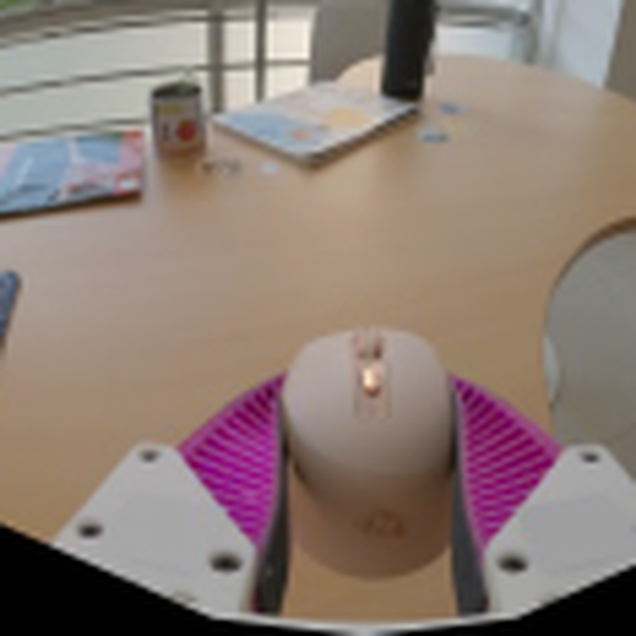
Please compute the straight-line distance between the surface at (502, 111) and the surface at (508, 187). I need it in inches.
12.7 inches
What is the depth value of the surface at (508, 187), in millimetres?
557 millimetres
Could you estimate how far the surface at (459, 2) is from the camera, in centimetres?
179.4 centimetres
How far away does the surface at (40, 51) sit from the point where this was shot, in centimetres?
149.9 centimetres
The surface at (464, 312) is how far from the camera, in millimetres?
397 millimetres
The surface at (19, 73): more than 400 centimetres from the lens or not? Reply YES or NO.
NO
